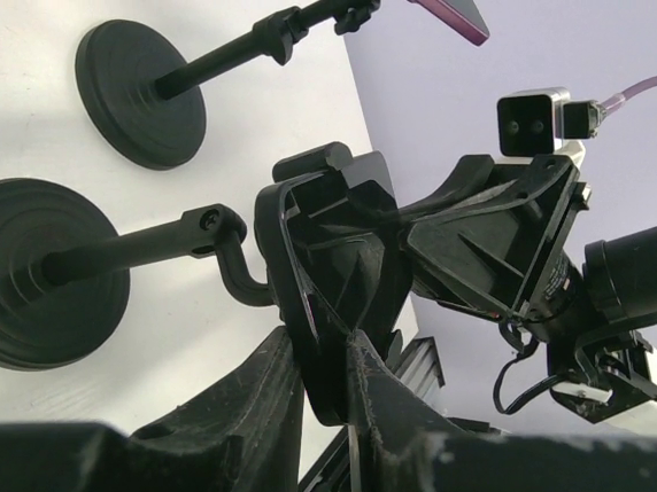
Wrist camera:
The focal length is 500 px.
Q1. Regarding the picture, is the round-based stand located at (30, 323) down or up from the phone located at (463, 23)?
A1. down

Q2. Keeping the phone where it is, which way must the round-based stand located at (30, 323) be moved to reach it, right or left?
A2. right

